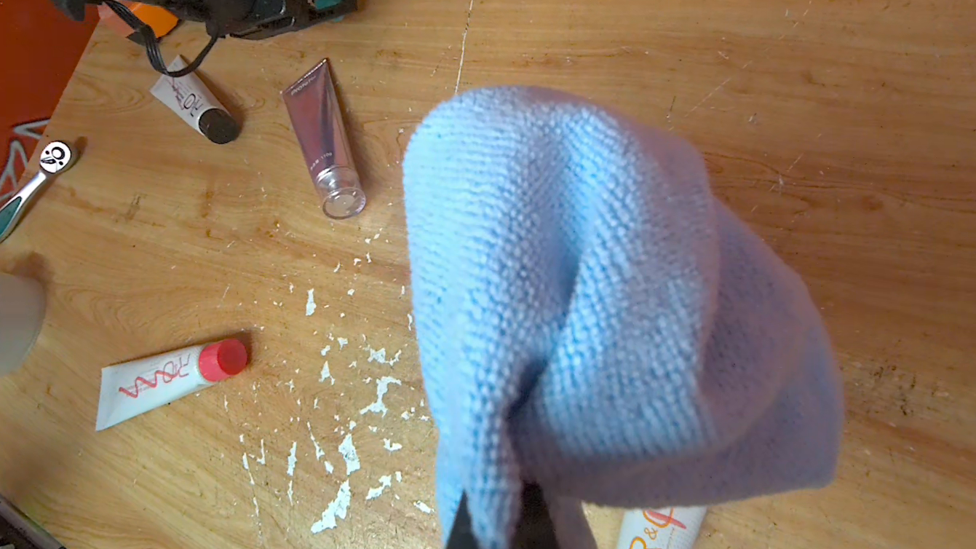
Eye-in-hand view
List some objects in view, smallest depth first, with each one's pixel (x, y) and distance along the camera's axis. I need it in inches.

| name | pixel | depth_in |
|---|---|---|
| white tube red cap | [218, 361] | 14.4 |
| purple tube clear cap | [339, 188] | 15.0 |
| pink tube | [314, 111] | 17.1 |
| white tube black cap | [216, 124] | 17.9 |

